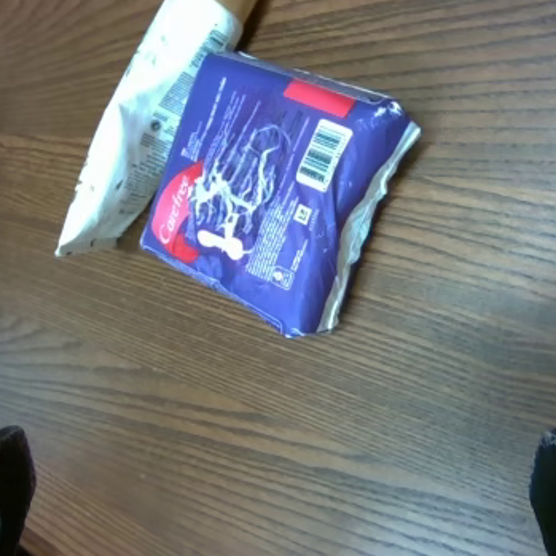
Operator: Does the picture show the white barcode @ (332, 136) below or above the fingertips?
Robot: The white barcode @ (332, 136) appears above the fingertips in the picture.
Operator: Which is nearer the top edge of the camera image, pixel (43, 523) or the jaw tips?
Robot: The jaw tips are closer to the top edge than pixel (43, 523).
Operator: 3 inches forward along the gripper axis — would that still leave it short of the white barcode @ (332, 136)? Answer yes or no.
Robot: Yes.
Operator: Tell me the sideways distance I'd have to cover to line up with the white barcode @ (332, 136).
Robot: Just about 2.5 centimeters to the right.
